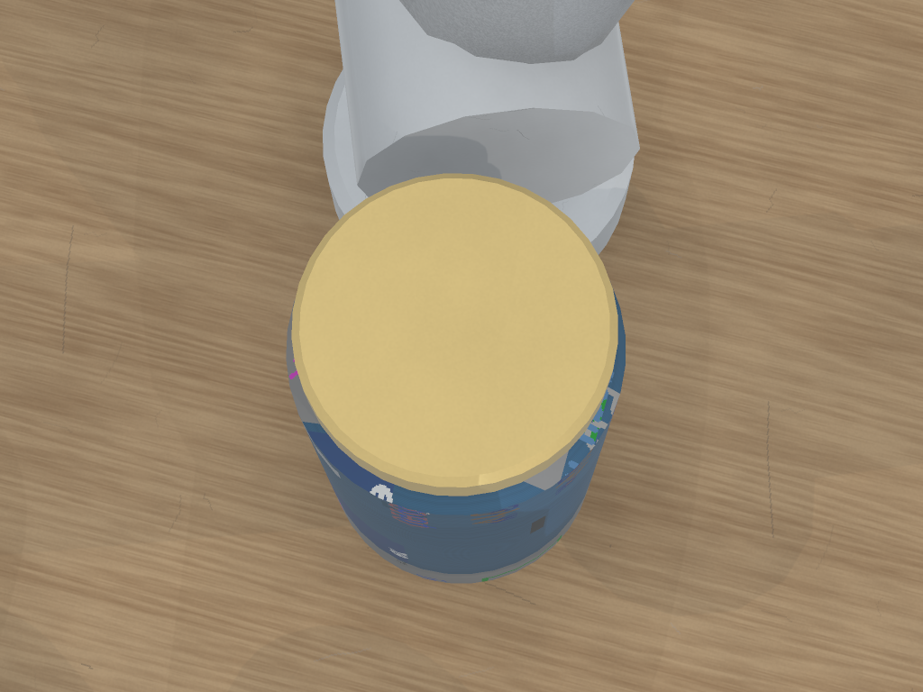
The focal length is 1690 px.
[request] Is the jar @ 457,372 less than 840 mm away from where the picture was taken? (Y/N)
[reply] Y
[request] Looking at this photo, what's the depth of the surface at 809,221?
[reply] 551 mm
[request] distance from camera to the surface at 135,223?
[reply] 553 mm
